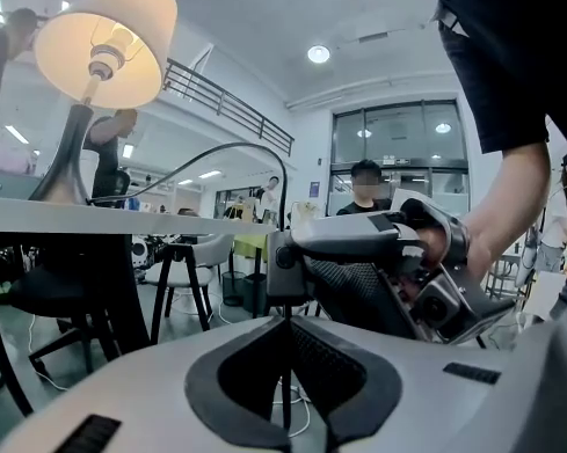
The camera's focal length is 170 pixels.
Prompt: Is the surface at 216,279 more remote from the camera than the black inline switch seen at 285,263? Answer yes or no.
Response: yes

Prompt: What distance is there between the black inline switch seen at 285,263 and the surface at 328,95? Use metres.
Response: Approximately 5.71 metres.

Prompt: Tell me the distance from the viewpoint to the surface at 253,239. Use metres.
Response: Around 1.30 metres.

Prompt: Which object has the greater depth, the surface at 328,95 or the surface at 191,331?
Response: The surface at 328,95, I'd say.

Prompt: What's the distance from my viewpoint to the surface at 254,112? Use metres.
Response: I'd say 4.00 metres.

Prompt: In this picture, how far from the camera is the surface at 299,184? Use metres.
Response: Maybe 5.01 metres.

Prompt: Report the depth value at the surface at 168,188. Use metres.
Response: About 2.87 metres from the camera.

